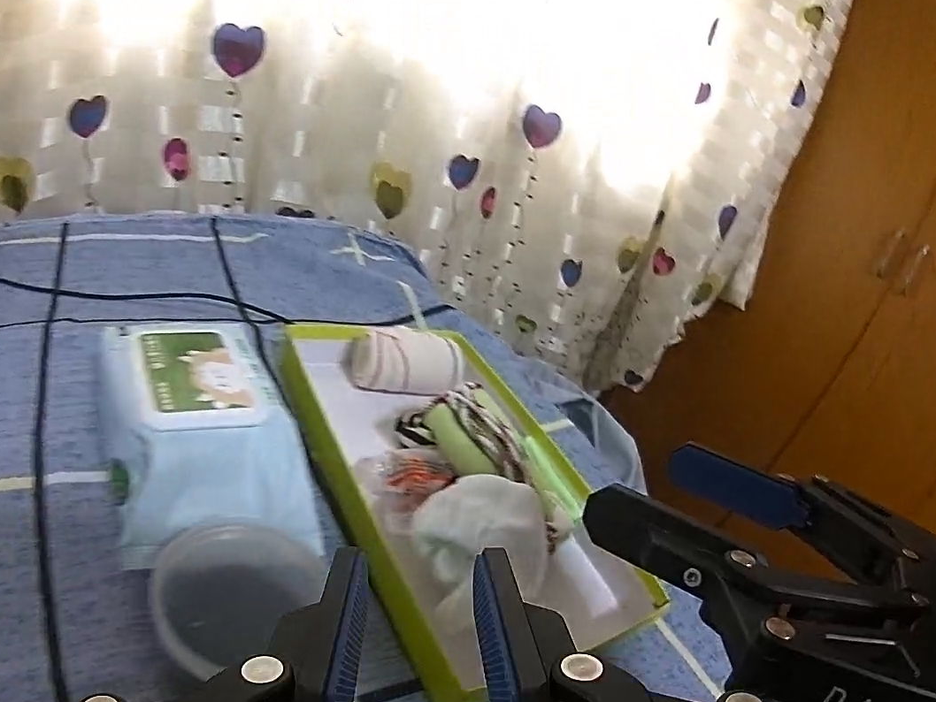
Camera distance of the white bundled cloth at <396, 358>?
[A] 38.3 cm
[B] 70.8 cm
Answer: [A]
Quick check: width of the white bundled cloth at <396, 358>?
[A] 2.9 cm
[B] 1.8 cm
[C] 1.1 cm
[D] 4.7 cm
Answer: [D]
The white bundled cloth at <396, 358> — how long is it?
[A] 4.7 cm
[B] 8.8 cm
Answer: [B]
